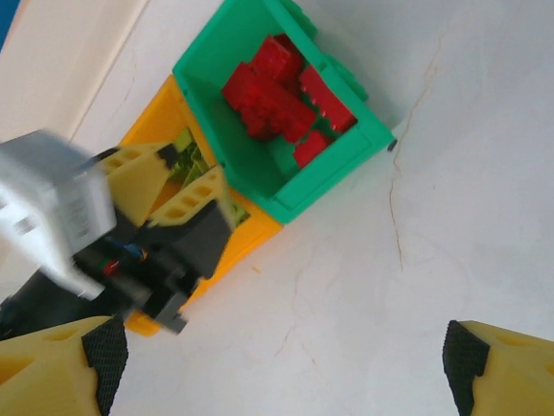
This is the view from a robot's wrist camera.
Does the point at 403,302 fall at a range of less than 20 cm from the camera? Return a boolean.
false
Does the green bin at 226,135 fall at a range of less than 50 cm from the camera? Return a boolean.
true
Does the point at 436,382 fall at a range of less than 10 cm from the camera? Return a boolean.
false
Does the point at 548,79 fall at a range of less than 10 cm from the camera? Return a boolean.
false
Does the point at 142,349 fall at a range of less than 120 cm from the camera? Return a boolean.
true
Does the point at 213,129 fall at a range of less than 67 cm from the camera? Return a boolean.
true
